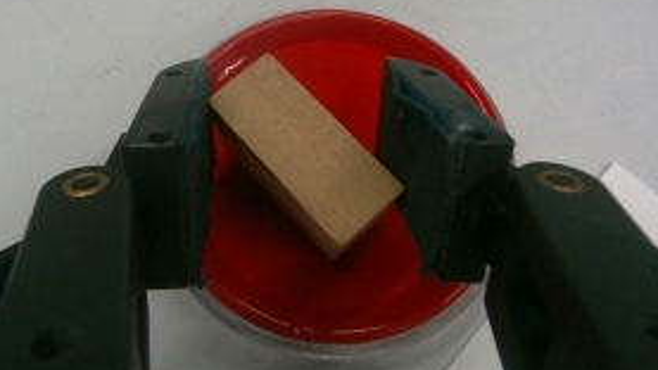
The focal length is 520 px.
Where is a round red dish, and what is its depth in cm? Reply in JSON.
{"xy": [355, 300], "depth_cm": 10.2}
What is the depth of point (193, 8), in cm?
14.5
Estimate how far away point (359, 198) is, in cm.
8.0
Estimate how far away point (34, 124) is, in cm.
13.3
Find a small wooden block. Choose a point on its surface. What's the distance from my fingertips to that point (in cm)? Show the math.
Where the fingertips would meet: at (291, 113), depth ≈ 10.8 cm
Small wooden block: at (333, 188), depth ≈ 8.0 cm
Ahead = object depth − fingertip depth = 8.0 − 10.8 = -2.8 cm
Right of the fingertips ≈ 0.5 cm
Down from the fingertips ≈ 1.3 cm
Total distance = √(ahead² + right² + down²) = √((-2.8)² + 0.5² + 1.3²) = 3.1 cm
